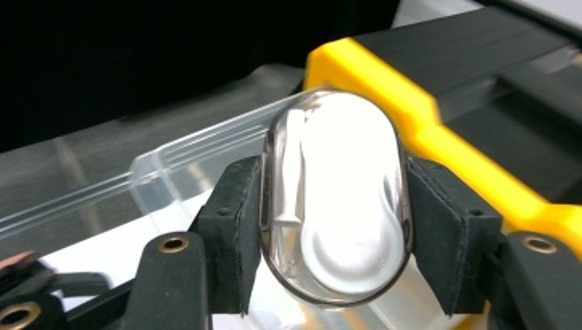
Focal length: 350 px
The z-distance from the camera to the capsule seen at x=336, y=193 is 8 cm.
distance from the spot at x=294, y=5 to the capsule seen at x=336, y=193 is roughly 146 cm
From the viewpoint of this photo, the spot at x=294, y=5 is 139 cm away.
